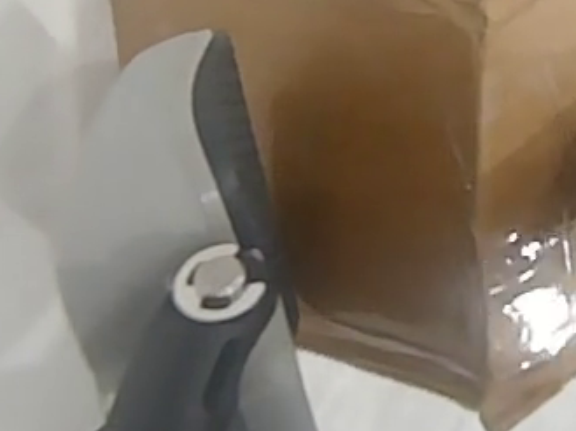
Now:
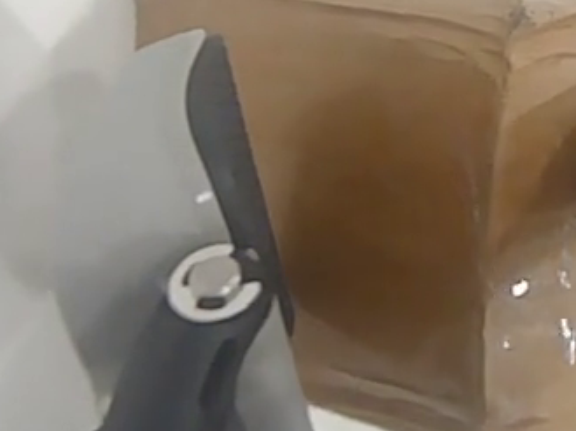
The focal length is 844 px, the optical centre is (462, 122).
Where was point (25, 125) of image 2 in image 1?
out of view
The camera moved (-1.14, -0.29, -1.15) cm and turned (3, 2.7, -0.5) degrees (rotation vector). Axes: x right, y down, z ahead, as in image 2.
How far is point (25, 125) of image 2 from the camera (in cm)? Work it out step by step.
Same point in image 1: out of view, so can't triangulate
Estimated depth ≈ 14.0 cm
